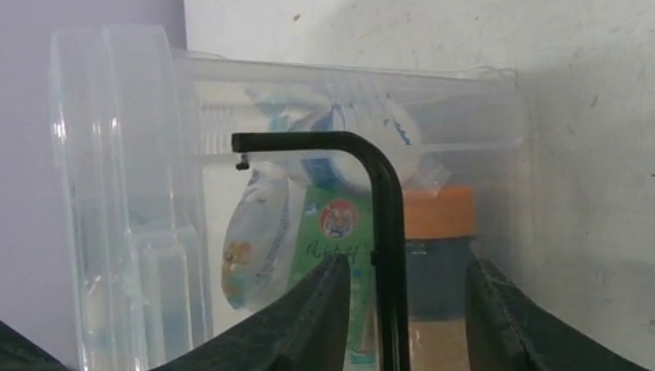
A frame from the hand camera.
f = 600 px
Query: Does the spot at pixel (621,18) appear deeper in the image than the spot at pixel (421,245)?
Result: No.
Query: Can you tell how much farther the camera is from the spot at pixel (344,236) than from the spot at pixel (509,284)? Roughly is fine. Use a full sentence.
Result: The extra depth of the spot at pixel (344,236) over the spot at pixel (509,284) is 0.06 metres.
Query: What's the 3D distance the spot at pixel (392,32) to the spot at pixel (421,245)? Roughly is fine. Use a full sentence.
Result: The distance from the spot at pixel (392,32) to the spot at pixel (421,245) is 0.13 metres.
Query: From the camera, how far is the spot at pixel (93,189)? Roughly is fine. Use a full sentence.
Result: In this image, the depth of the spot at pixel (93,189) is roughly 0.14 metres.
Query: what depth is the spot at pixel (392,32) at
Roughly is fine. Tell me briefly.
Result: The depth of the spot at pixel (392,32) is 0.27 metres.
